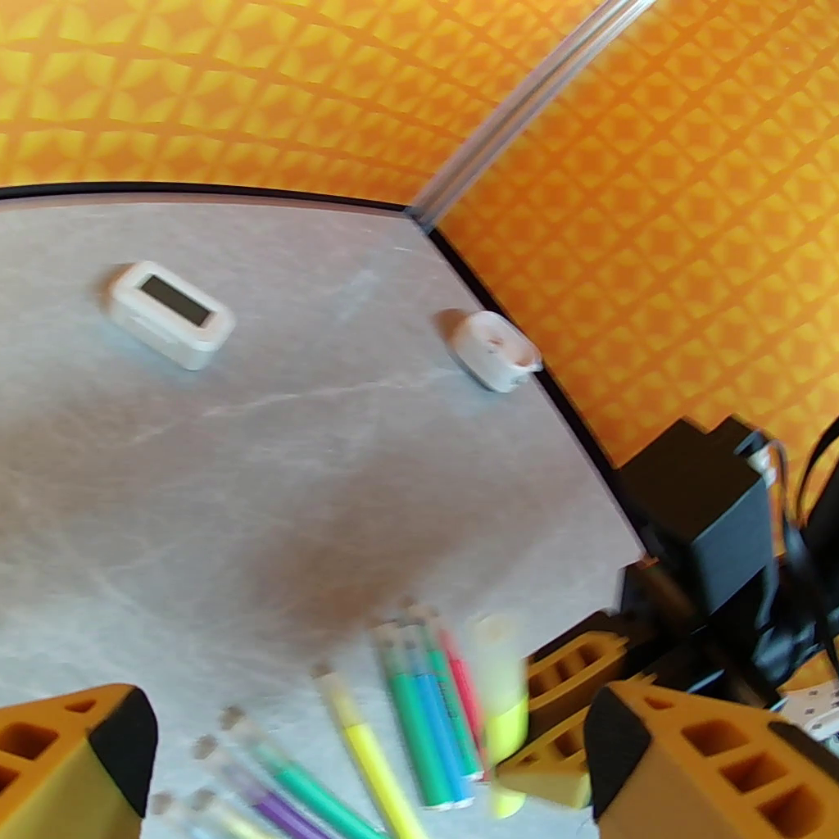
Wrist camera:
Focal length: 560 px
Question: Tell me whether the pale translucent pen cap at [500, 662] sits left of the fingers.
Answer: nope

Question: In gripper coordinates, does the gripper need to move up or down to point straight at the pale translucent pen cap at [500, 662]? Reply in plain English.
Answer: It's down.

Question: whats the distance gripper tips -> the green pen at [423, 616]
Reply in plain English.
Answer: 295 millimetres in a straight line.

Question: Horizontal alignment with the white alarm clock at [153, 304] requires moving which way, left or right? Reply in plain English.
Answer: Left, I think.

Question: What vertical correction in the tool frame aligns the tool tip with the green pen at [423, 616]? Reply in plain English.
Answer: You'd move 196 millimetres down.

